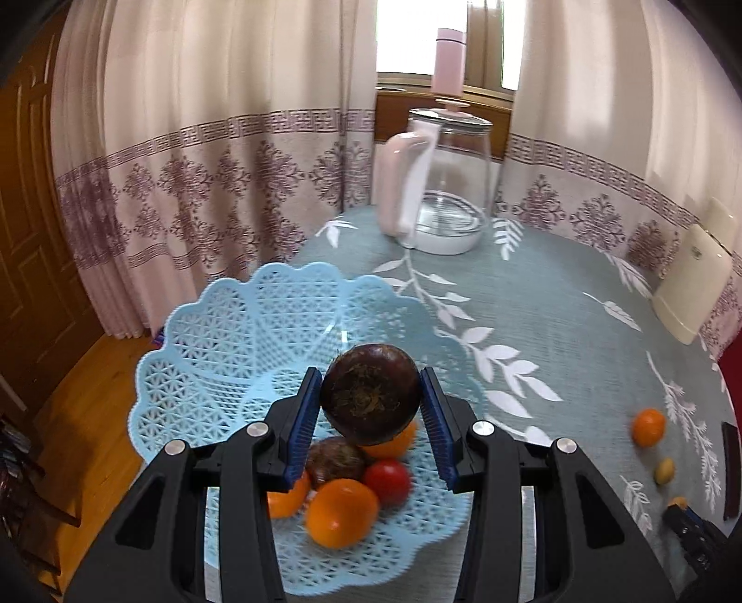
> If this photo were cut into a left photo and a right photo, which one, left or right, would the pale blue lattice basket seen at (222, 334) mostly be missing from?
1) left
2) right
2
> After spinning the image half a turn, is the pale blue lattice basket seen at (222, 334) on the right-hand side?
1) yes
2) no
1
